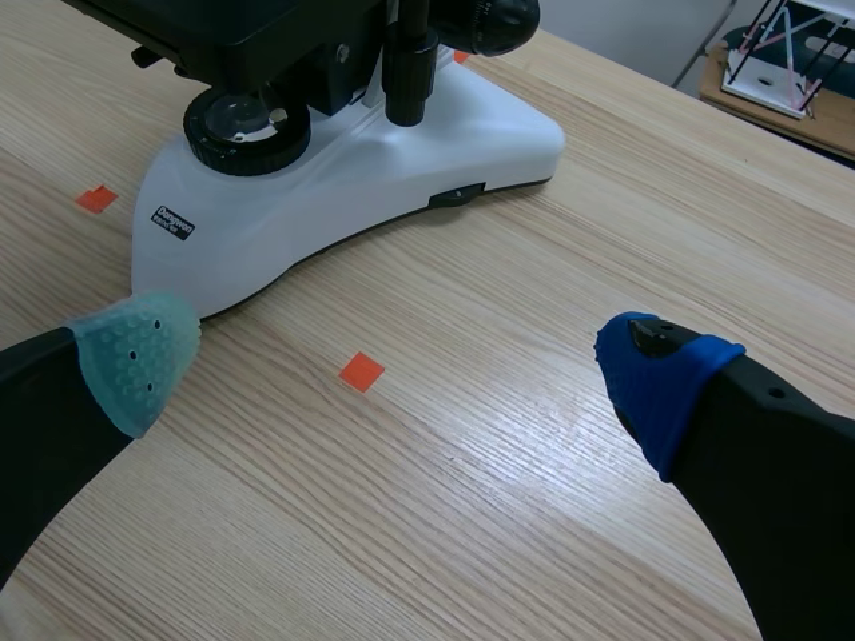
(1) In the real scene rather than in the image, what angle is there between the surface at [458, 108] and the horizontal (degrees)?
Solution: Approx. 10°.
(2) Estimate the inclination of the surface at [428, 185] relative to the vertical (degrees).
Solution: Approx. 4°.
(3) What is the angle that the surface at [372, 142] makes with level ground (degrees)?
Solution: Approx. 31°.
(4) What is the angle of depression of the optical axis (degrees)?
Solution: Approx. 60°.
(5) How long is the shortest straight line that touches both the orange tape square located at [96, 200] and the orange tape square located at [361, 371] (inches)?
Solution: Approx. 7.7in.
